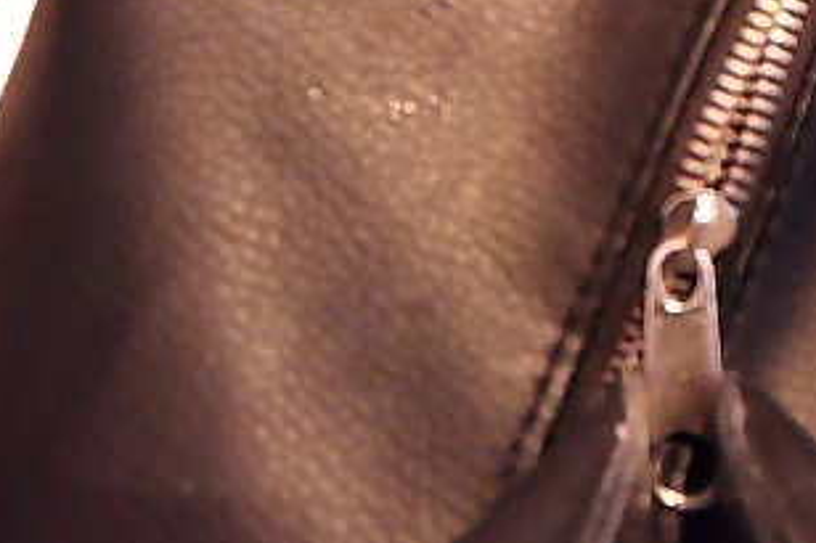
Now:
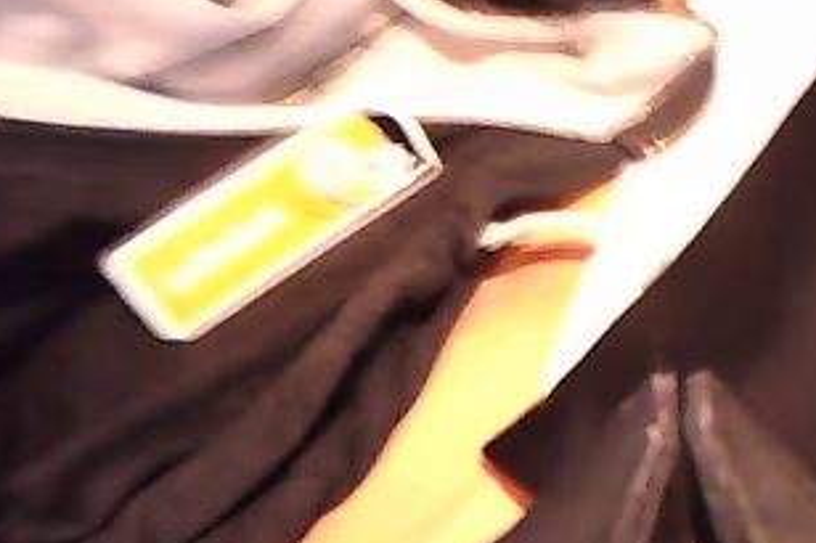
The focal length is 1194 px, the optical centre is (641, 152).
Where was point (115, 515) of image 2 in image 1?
out of view
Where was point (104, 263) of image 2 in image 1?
out of view
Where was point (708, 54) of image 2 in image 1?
out of view
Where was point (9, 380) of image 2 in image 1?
out of view
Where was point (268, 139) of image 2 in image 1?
out of view
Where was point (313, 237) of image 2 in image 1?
out of view
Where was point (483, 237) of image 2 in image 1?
out of view
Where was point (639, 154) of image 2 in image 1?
out of view
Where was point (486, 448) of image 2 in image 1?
out of view
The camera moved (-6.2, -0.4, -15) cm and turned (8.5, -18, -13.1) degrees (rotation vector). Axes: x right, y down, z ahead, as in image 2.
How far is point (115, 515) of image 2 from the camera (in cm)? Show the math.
Same point in image 1: out of view, so can't triangulate
Estimated depth ≈ 34.0 cm
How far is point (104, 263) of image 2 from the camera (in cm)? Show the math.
Same point in image 1: out of view, so can't triangulate
Estimated depth ≈ 37.6 cm
